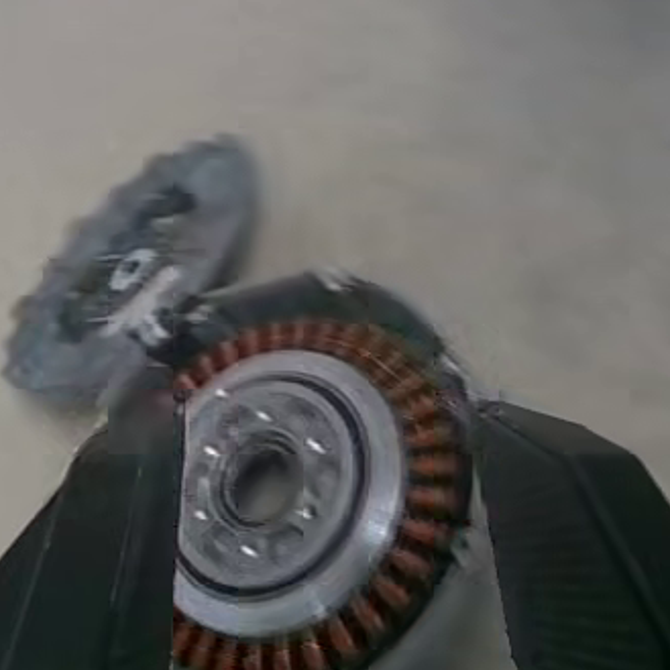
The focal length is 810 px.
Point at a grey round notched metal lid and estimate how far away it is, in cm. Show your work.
Pixel: (168, 239)
Edges: (18, 386), (249, 156)
Apparent size = sqrt((249 - 18)**2 + (386 - 156)**2) = 326 px
Real size ~ 8.2 cm
Distance = focal length * real size / apparent size = 810 * 8.2 / 326 = 20.4 cm
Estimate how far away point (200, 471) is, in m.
0.153
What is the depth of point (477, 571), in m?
0.125
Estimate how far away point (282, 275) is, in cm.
17.7
